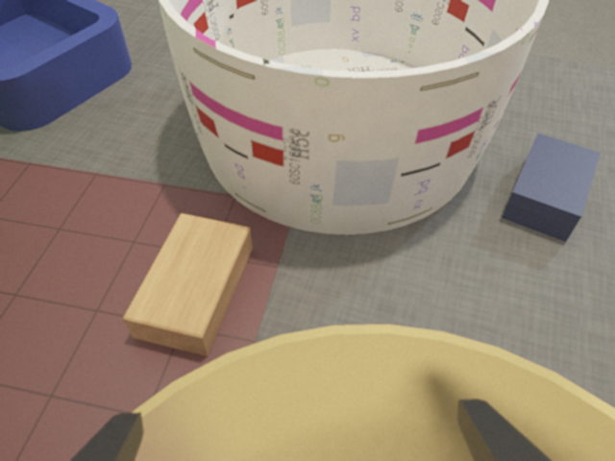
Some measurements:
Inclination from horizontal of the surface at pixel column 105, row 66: 90°
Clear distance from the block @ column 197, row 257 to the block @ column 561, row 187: 104 millimetres
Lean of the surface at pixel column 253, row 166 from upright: 5°
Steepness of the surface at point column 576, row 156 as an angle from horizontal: 0°
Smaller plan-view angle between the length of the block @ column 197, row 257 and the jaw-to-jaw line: 73°
